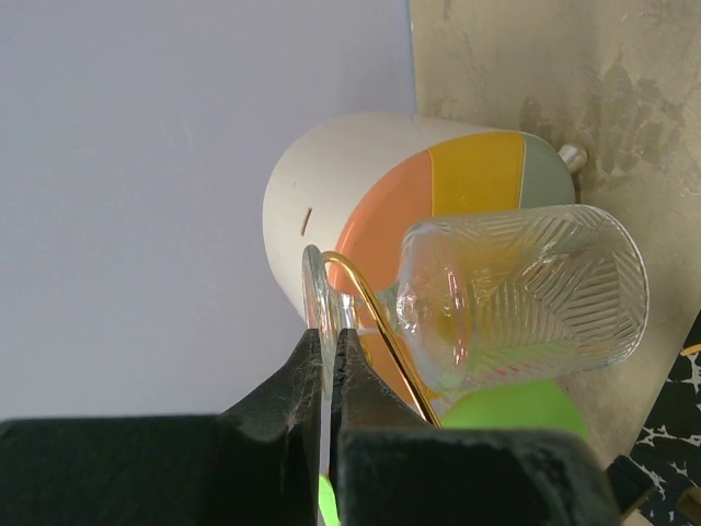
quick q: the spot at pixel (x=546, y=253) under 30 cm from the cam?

Yes.

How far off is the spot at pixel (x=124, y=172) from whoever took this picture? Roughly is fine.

Roughly 46 cm from the viewpoint.

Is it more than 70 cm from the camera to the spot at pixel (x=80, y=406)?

No.

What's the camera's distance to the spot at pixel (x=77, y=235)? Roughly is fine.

45 cm or so.

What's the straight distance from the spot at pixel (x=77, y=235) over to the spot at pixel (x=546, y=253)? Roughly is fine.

About 48 cm.

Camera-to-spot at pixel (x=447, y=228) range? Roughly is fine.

15 cm from the camera.

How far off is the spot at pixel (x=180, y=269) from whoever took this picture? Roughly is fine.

51 cm or so.

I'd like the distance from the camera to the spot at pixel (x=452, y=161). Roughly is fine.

Around 28 cm.

